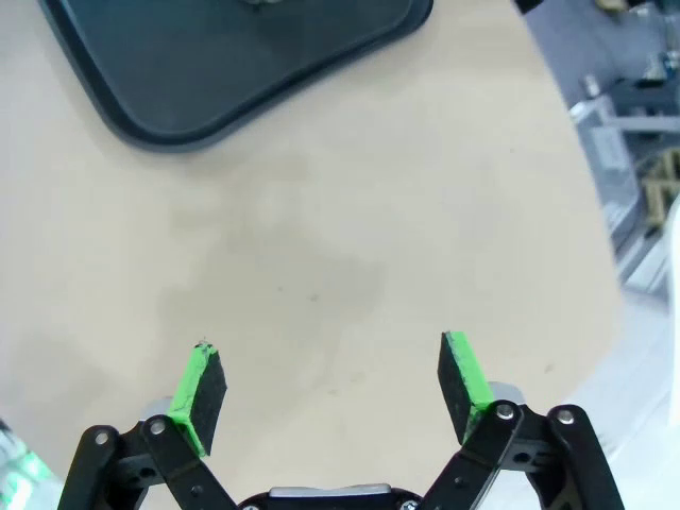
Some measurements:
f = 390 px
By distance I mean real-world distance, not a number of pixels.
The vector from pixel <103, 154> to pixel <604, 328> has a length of 0.515 m.
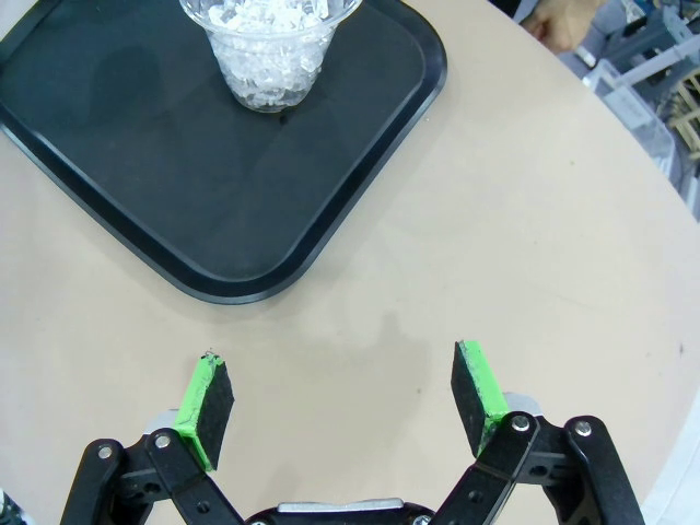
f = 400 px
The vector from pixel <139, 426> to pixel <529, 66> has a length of 0.418 m.
